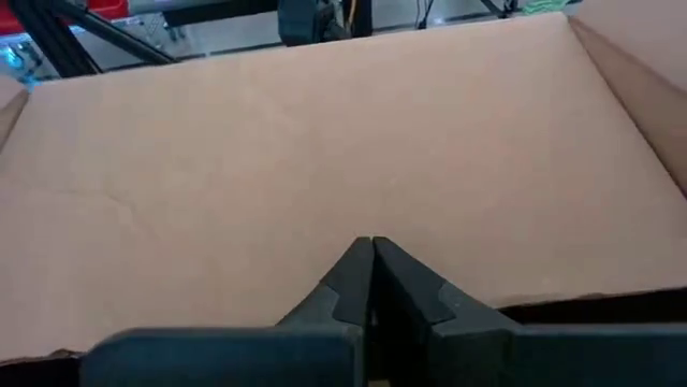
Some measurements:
Estimate how far from the lens pixel (144, 169) is. Answer: around 16.6 cm
Estimate how far from the lens pixel (106, 244) is. Answer: around 14.8 cm
Estimate how far from the lens pixel (137, 263) is. Answer: around 14.1 cm
Estimate how far from the lens pixel (246, 237) is. Answer: around 14.3 cm
Estimate how far from the lens pixel (627, 173) is. Answer: around 14.0 cm
Estimate how far from the lens pixel (671, 177) is. Answer: around 13.8 cm
What's the range from the camera to pixel (212, 185)? Answer: around 15.7 cm
